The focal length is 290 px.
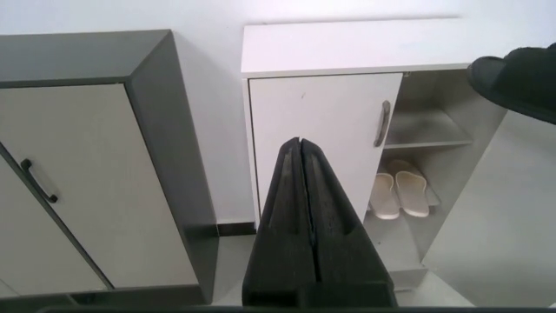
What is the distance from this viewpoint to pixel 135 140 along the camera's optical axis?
0.456 m

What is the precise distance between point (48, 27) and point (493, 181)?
934mm

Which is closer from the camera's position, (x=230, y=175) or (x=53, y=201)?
(x=53, y=201)

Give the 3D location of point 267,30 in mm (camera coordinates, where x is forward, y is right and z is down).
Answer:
(568, -16, -253)

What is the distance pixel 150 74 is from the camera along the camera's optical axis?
1.572ft

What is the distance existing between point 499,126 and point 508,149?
0.046m

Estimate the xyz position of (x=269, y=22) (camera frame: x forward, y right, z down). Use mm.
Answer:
(609, -11, -289)

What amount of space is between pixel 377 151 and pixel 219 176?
1.670 feet

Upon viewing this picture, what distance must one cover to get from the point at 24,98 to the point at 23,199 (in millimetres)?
234

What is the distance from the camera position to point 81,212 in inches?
22.30

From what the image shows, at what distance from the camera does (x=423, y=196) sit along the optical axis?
72.7cm

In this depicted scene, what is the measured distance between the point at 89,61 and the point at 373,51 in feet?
1.458

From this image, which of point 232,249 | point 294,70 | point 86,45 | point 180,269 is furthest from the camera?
point 232,249

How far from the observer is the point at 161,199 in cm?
54.6

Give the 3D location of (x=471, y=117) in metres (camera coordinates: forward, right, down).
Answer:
(0.593, 0.406, -0.085)

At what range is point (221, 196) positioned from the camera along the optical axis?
92.9 centimetres

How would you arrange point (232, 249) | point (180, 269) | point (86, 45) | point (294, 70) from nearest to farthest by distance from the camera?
point (294, 70) → point (86, 45) → point (180, 269) → point (232, 249)

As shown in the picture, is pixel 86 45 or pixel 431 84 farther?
pixel 431 84

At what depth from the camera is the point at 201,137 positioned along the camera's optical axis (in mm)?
779

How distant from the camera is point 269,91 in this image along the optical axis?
414 mm

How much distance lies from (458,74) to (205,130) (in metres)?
0.614

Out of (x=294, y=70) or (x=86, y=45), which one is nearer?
(x=294, y=70)

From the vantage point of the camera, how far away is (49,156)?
47.5cm
